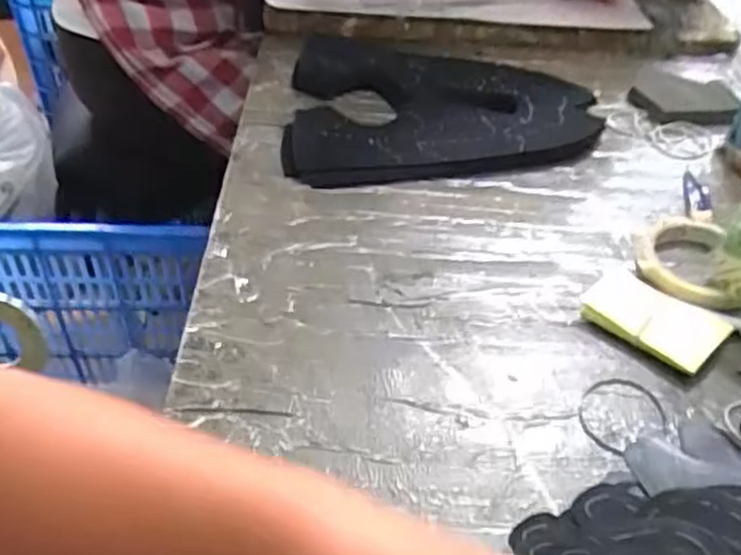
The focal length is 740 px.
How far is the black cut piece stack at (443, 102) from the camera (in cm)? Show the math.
Opposite edges: (290, 83), (604, 126)
Actual size ≈ 31.9 cm
Size in the image = √((604 − 290)² + (126 − 83)²) = 317 px
Depth = focal length × actual size / size in the image = 740 × 31.9 / 317 = 74.5 cm
